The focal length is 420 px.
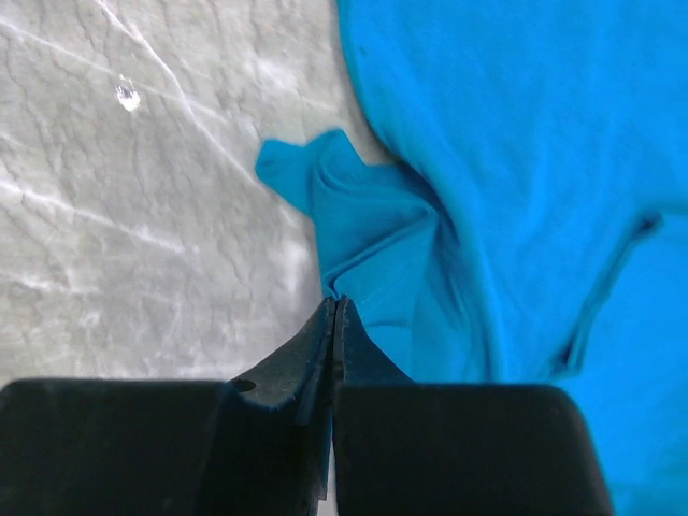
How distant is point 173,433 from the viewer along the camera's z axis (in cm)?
3.1

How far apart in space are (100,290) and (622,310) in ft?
0.770

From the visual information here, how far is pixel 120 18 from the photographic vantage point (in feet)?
0.424

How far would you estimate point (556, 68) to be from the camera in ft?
0.503

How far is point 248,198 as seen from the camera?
160 mm

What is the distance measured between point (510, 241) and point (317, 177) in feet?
0.288

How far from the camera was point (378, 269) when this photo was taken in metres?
0.174

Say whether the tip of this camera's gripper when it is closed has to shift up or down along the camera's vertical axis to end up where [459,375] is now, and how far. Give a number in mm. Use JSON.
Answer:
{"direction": "down", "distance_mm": 40}

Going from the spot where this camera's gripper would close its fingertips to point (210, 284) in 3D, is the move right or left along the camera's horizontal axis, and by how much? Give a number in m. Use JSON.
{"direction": "left", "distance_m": 0.053}

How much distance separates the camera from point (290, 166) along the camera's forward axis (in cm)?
15.5

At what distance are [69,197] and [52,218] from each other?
0.036 ft

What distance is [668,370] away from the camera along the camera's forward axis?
0.227 meters

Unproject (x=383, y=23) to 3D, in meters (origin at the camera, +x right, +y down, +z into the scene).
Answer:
(0.010, -0.077, 0.139)

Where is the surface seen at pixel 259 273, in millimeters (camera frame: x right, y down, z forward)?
(-38, 7, 174)

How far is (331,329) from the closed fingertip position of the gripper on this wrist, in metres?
0.037

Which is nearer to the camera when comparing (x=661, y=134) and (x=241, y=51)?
(x=241, y=51)

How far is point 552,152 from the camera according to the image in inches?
6.59

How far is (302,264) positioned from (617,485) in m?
0.247

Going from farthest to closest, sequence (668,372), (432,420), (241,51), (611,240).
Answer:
1. (668,372)
2. (611,240)
3. (241,51)
4. (432,420)

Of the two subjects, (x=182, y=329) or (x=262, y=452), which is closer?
(x=262, y=452)

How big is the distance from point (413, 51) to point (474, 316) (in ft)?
0.376

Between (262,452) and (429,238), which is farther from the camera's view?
(429,238)

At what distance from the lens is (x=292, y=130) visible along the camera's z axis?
0.497ft

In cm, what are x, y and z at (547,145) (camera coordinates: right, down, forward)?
(7.7, -4.3, 16.6)

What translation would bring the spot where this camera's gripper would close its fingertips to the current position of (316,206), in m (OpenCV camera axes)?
(-0.008, -0.037, 0.012)

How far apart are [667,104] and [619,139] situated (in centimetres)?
2.1

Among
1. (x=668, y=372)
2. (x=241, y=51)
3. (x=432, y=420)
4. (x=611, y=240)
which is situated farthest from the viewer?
(x=668, y=372)
